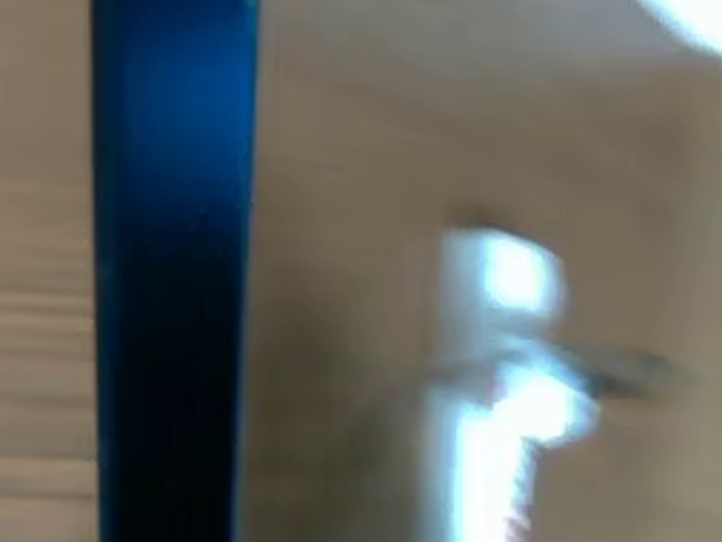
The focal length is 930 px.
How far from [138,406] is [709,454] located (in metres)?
0.921

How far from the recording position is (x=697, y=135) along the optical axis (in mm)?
901

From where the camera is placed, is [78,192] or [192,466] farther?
[78,192]

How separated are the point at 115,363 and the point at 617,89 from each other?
2.335 ft

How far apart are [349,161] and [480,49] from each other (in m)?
0.142

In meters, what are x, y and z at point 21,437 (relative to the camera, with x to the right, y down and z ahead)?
(-0.112, 0.055, 0.292)

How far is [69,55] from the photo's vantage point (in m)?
0.299

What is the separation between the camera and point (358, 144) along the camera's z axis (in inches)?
17.69

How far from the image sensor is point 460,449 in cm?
53.5

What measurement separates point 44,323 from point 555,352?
312 mm

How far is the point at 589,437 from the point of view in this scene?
0.750 metres

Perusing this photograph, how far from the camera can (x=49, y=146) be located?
0.966 ft

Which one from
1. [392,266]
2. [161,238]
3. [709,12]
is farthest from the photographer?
[709,12]

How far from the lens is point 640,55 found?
0.763m

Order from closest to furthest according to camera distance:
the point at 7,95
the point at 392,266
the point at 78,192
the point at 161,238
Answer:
the point at 161,238
the point at 7,95
the point at 78,192
the point at 392,266

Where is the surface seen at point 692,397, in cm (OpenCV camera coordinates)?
(29.6, 11.9, 92.3)

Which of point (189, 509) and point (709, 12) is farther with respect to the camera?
point (709, 12)

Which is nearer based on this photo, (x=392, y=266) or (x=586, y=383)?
(x=392, y=266)

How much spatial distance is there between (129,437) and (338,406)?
1.303 feet

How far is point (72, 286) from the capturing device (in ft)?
1.006

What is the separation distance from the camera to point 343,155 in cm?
43.9

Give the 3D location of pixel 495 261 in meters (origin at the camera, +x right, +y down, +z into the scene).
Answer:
(0.070, -0.005, 0.538)

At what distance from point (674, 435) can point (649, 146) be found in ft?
0.952
